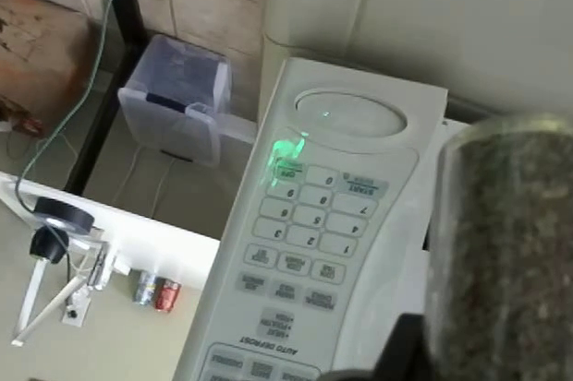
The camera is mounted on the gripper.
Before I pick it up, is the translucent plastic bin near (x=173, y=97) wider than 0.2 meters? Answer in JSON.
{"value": true}

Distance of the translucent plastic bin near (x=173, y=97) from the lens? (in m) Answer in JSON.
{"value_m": 2.36}

